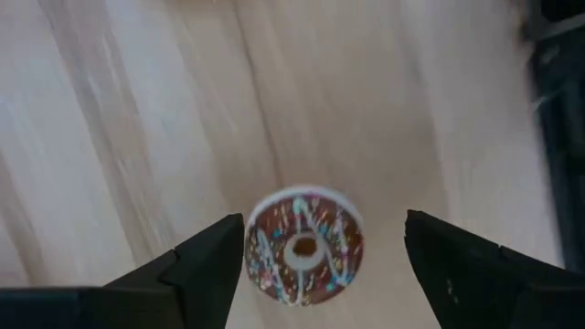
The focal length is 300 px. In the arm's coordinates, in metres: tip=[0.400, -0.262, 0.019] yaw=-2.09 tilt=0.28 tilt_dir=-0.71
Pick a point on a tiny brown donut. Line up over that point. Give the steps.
Tiny brown donut: pixel (303, 252)
Where the gripper would land: (321, 217)
Error right in the image ~ -0.006 m
Error up in the image ~ -0.015 m
Image right, in the arm's axes = (cos(yaw), sin(yaw)) = (cos(-2.09), sin(-2.09)) = (-0.496, -0.868)
Image up, in the arm's axes = (-sin(yaw), cos(yaw)) = (0.868, -0.496)
Move = error right * image right + error up * image up = -0.006 * (-0.496, -0.868) + (-0.015) * (0.868, -0.496) = (-0.010, 0.013) m
Goal = tip + move = (0.400, -0.262) + (-0.010, 0.013) = (0.390, -0.249) m
Length of the move = sqrt((-0.010)**2 + 0.013**2) = 0.016 m
Already lined up (within 0.02 m)? 0.016 < 0.02, so yes
